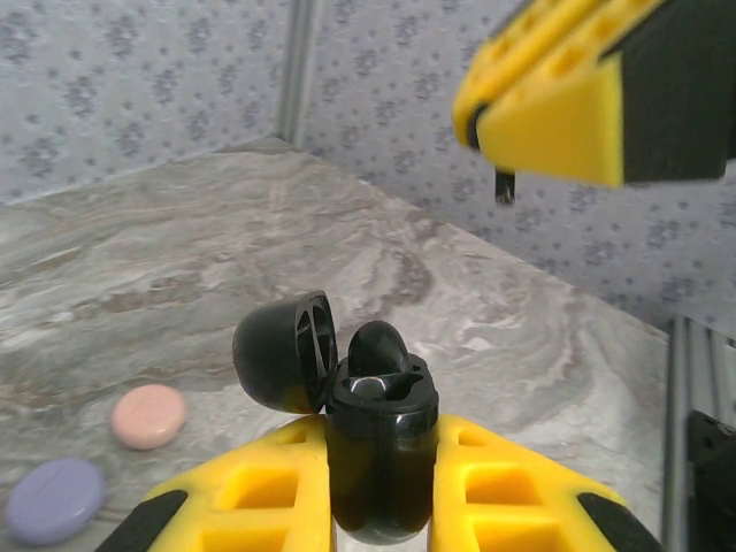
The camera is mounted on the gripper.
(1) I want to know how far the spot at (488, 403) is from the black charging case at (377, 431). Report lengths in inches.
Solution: 15.3 inches.
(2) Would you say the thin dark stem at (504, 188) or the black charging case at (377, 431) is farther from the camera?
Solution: The thin dark stem.
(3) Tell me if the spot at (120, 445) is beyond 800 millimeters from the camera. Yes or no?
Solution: No.
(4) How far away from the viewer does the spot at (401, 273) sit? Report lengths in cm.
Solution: 57.0 centimeters.
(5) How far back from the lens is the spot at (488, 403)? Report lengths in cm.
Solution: 43.2 centimeters.
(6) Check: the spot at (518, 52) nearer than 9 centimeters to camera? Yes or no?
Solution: No.
